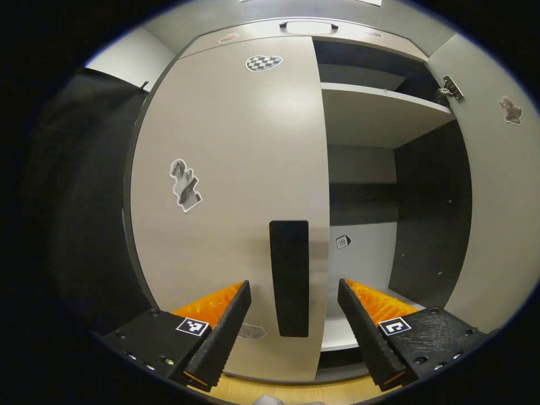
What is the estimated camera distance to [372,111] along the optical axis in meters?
0.206

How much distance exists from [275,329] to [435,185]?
36.7 centimetres

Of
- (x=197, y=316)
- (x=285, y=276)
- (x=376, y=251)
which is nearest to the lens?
(x=197, y=316)

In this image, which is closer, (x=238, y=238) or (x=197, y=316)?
(x=197, y=316)

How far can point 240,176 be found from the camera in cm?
18.0

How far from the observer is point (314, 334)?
0.548ft

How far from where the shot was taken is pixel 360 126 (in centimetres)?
27.0

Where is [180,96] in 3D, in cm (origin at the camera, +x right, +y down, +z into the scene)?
(-13.7, -17.0, 19.2)

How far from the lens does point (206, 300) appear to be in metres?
0.109

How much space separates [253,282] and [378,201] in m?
0.369

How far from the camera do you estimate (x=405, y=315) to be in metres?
0.059

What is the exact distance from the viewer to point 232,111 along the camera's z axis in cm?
18.3

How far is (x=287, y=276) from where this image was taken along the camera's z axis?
0.158 meters

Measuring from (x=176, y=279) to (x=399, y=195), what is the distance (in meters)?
0.477

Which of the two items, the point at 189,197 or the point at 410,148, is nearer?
the point at 189,197

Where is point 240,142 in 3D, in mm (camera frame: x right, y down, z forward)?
(-33, -72, 181)

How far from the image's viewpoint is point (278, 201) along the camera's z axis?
176mm

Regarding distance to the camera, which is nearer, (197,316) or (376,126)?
(197,316)

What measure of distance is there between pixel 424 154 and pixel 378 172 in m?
0.150

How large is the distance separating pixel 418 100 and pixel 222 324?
345mm

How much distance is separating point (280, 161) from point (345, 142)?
28.0 centimetres

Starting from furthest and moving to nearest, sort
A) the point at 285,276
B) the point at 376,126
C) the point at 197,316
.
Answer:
the point at 376,126
the point at 285,276
the point at 197,316

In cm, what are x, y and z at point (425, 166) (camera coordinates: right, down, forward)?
(29.3, -8.4, 24.4)
